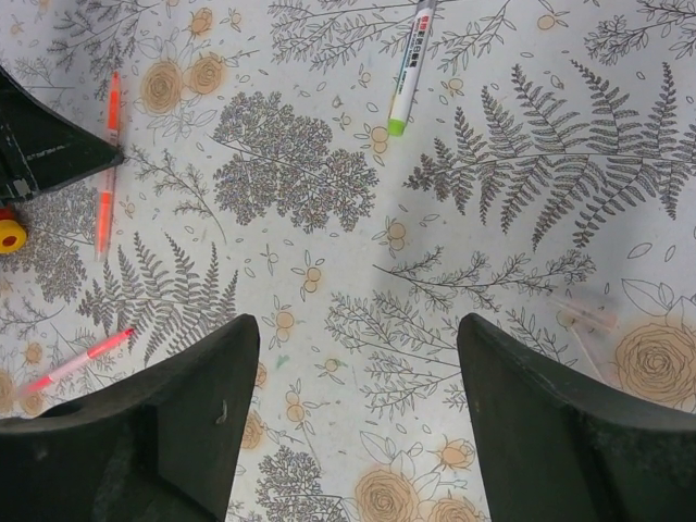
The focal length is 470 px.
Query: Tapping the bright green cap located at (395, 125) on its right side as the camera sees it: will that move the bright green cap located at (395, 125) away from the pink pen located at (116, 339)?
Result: no
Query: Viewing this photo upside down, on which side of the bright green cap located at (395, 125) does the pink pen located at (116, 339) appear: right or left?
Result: right
